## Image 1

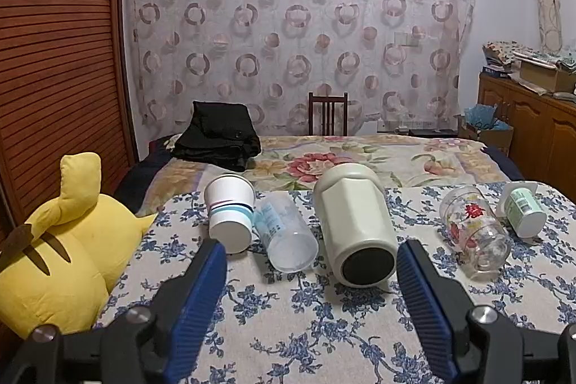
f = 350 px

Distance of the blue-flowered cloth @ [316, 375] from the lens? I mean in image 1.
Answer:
The camera is 241 millimeters from the blue-flowered cloth @ [316, 375].
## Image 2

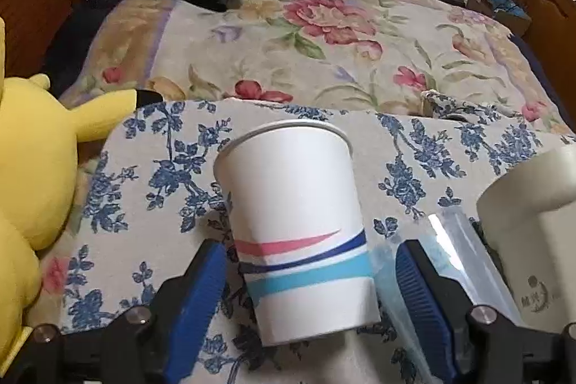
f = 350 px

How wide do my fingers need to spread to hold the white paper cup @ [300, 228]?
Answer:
Approximately 53 millimeters.
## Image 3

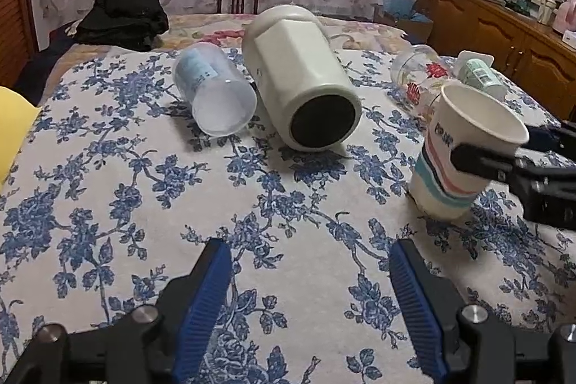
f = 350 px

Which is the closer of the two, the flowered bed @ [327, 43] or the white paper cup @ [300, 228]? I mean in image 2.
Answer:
The white paper cup.
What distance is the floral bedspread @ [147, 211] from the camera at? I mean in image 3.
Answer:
213 millimeters from the camera.
